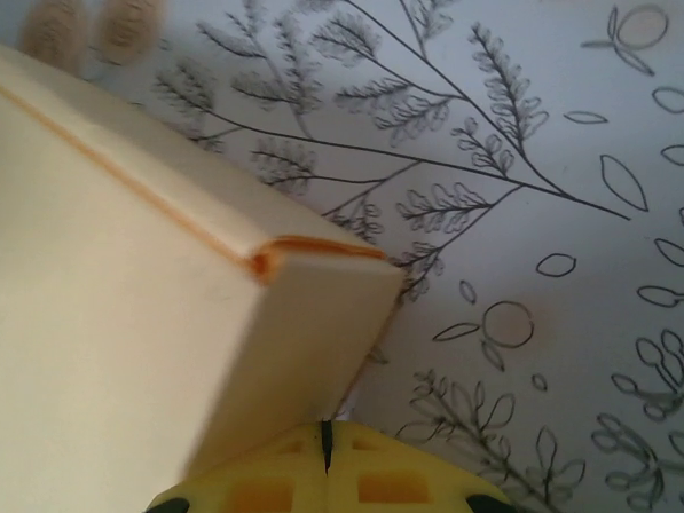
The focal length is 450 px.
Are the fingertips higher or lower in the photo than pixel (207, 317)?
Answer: lower
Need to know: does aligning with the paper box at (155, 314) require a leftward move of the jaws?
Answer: yep
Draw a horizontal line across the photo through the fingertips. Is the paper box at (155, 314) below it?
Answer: nope
